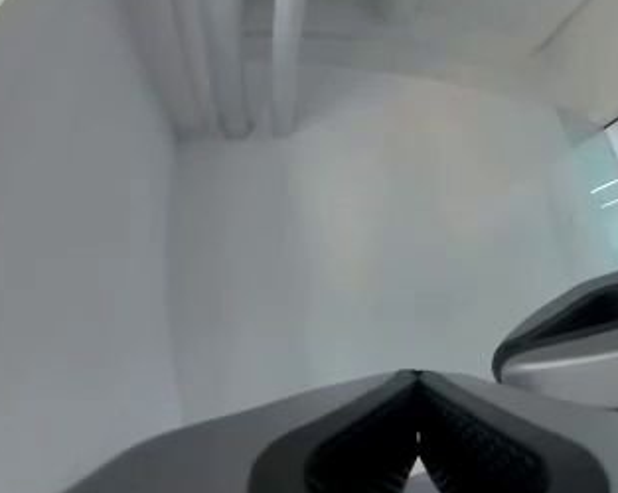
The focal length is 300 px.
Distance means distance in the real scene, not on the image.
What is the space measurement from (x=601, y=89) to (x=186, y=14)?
271.4 centimetres

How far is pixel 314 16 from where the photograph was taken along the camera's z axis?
1.568 m

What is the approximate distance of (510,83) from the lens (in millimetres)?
1542

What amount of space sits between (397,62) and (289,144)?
2.836 feet

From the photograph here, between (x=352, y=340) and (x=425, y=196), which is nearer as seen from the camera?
(x=352, y=340)

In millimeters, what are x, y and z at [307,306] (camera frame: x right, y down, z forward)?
(-12, 220, 1117)

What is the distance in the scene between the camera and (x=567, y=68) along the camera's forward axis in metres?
1.554

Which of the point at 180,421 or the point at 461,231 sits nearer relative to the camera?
the point at 180,421

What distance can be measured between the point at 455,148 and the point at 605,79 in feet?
5.454

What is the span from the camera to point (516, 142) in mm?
1384

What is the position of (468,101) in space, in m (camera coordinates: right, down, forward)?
(0.879, -0.861, 1.435)

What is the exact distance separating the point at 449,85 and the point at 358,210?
39.85 inches

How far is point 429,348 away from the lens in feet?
3.564

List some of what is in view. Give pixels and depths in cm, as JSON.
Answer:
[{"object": "walls", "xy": [336, 235], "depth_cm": 118.4}]

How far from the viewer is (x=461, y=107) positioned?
141.4cm

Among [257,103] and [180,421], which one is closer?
[180,421]

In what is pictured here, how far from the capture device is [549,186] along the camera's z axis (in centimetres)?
132.2

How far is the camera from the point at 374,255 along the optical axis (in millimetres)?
1170
